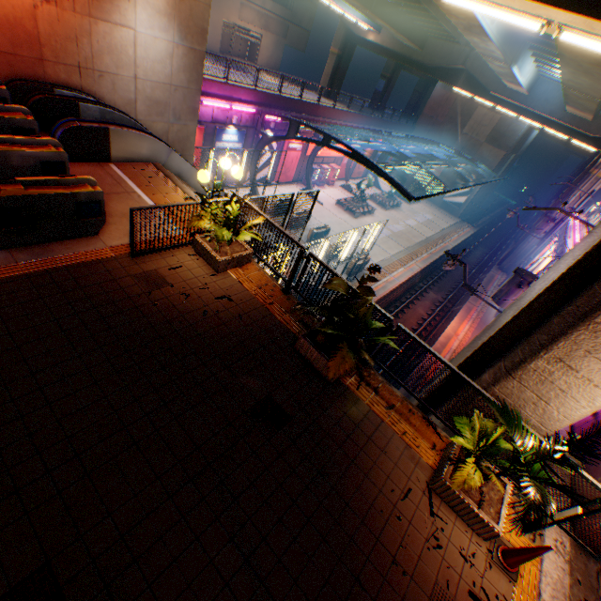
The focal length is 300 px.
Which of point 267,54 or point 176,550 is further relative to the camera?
point 267,54

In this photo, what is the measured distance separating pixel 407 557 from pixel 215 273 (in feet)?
20.5

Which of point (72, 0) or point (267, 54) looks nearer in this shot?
point (72, 0)

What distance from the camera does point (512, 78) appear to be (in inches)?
870

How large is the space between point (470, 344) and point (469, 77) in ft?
114

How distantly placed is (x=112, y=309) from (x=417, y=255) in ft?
88.9

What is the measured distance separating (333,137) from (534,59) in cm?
1681

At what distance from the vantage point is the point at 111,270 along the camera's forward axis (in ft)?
20.1

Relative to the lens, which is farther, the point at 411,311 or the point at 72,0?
the point at 411,311

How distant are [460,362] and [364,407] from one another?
2.81m

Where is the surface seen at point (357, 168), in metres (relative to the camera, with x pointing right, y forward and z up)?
(7.11, 37.59, 16.51)

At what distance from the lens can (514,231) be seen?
54.1 m

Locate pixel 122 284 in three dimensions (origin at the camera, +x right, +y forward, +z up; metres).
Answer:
(-3.55, 5.99, 0.33)

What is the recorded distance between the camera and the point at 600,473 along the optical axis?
579 cm

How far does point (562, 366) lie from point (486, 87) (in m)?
34.0

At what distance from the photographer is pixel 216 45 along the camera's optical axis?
120 feet

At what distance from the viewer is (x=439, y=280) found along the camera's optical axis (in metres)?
28.8

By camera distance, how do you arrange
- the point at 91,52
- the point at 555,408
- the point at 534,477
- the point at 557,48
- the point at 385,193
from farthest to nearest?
the point at 385,193
the point at 557,48
the point at 91,52
the point at 555,408
the point at 534,477

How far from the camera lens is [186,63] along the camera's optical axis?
12.9 meters

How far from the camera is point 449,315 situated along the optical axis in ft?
79.8

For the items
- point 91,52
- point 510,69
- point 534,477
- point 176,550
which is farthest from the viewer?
point 510,69

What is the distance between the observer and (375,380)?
638 cm

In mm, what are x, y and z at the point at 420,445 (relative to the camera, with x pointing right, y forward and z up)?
(2229, 5594, -2701)
